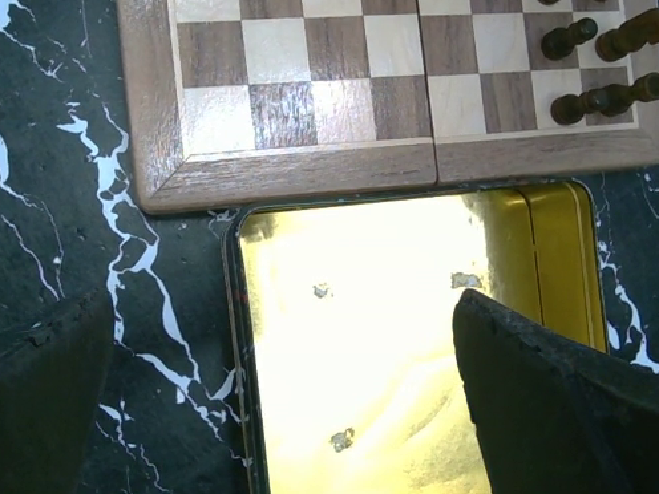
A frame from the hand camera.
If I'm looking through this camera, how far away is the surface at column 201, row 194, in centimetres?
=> 25.6 cm
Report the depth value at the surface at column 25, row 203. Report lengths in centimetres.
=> 25.8 cm
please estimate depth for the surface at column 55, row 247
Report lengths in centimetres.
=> 26.2 cm
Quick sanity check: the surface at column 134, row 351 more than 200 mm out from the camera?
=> Yes
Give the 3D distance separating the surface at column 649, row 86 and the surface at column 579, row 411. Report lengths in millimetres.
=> 252 mm
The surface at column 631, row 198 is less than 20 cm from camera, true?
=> No
